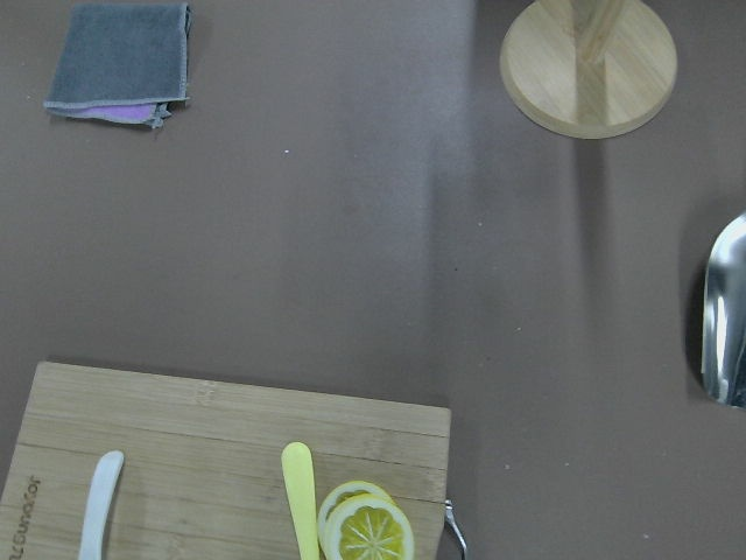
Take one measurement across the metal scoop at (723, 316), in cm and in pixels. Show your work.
True size ≈ 12.5 cm
Edges: (723, 230), (723, 403)
Size in the image = 403 - 230 = 173 px
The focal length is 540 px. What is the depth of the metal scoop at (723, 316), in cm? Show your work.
Depth = focal length · true size / size in the image = 540 · 12.5 / 173 = 39.0 cm
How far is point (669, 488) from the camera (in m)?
0.381
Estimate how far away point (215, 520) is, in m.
0.385
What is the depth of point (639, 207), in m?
0.439
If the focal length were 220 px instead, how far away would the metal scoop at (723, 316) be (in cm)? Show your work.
Depth = focal length · true size / size in the image = 220 · 12.5 / 173 = 15.9 cm
